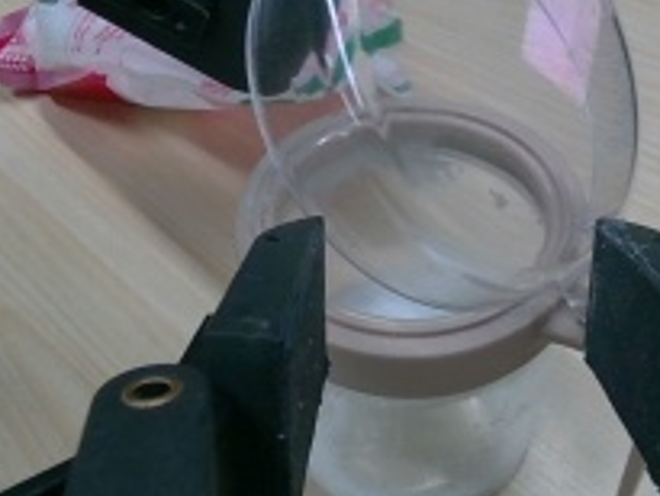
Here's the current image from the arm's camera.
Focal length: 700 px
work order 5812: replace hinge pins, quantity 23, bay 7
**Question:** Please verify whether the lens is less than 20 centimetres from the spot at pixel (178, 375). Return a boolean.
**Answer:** true

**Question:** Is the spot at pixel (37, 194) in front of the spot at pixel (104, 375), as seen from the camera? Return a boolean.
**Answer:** false

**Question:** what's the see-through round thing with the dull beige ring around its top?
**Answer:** a clear jar with a hinged lid

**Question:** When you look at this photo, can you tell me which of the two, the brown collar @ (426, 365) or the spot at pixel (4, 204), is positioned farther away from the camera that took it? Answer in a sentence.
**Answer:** It would be the spot at pixel (4, 204).

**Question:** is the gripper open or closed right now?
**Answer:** the gripper is open.

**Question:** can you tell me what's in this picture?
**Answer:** two black gripper jaws are positioned around a clear jar with a flipped-up transparent lid and a beige-brown rim, on a light wood-grain surface with a pink and white plastic package behind it.

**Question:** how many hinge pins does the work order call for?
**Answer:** 23 hinge pins

